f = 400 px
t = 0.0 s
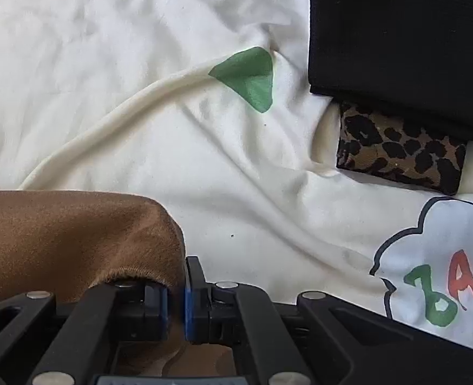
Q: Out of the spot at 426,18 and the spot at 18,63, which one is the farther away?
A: spot at 18,63
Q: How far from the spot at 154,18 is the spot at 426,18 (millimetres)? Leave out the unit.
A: 196
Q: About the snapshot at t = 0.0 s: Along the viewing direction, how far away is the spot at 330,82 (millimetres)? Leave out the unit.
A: 246
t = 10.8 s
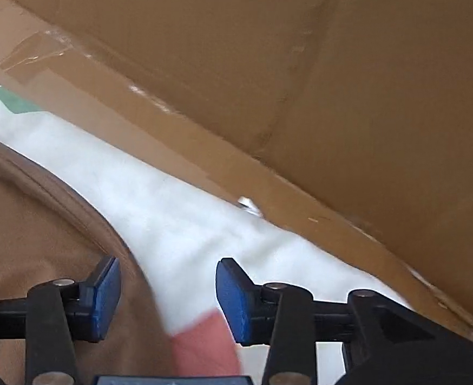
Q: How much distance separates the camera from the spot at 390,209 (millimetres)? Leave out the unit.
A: 230
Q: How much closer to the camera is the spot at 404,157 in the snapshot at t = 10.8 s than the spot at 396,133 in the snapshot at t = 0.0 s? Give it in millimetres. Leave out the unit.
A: 51
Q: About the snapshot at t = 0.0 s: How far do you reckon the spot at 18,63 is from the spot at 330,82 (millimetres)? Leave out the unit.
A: 227
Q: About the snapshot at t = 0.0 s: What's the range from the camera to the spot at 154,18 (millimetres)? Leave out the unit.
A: 281
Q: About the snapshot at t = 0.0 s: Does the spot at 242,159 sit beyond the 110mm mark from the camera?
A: Yep.
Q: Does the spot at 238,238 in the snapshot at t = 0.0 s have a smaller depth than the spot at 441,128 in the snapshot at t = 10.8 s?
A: Nope.
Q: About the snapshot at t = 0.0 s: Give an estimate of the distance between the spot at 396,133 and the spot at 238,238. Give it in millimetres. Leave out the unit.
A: 125
